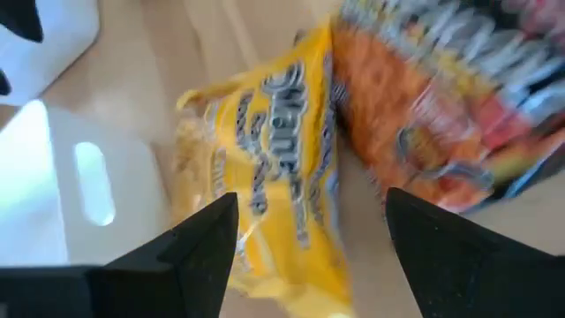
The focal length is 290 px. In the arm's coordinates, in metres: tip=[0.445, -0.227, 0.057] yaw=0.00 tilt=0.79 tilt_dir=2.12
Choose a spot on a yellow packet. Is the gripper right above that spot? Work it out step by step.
Yellow packet: at (274, 191)
Going straight down, the gripper lands at: (338, 214)
Offset right in the image: about -0.023 m
Offset up in the image: about 0.010 m
Image right, in the arm's axes = (cos(yaw), sin(yaw)) = (cos(0.00), sin(0.00)) = (1.000, 0.000)
Image up, in the arm's axes = (-sin(yaw), cos(yaw)) = (0.000, 1.000)
Move = offset right * image right + offset up * image up = -0.023 * (1.000, 0.000) + 0.010 * (0.000, 1.000) = (-0.023, 0.010) m
Target = tip + move = (0.445, -0.227) + (-0.023, 0.010) = (0.422, -0.217) m
Distance to move = sqrt((-0.023)^2 + 0.010^2) = 0.025 m
Lined up (within 0.02 m)? 0.025 >= 0.02, so no
